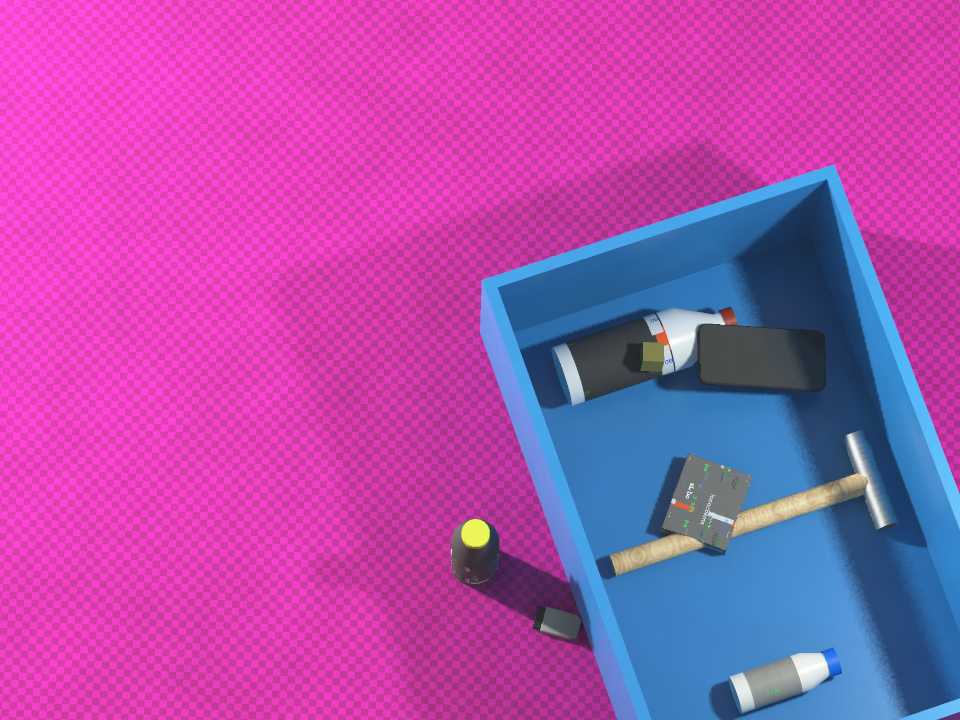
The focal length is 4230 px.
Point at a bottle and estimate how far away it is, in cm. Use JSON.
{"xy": [621, 349], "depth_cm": 463.8}
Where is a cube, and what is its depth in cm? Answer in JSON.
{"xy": [652, 356], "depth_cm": 461.1}
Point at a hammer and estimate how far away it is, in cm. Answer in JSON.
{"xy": [784, 509], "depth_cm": 463.9}
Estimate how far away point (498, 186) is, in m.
4.758
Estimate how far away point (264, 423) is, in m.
4.687
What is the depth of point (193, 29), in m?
4.801
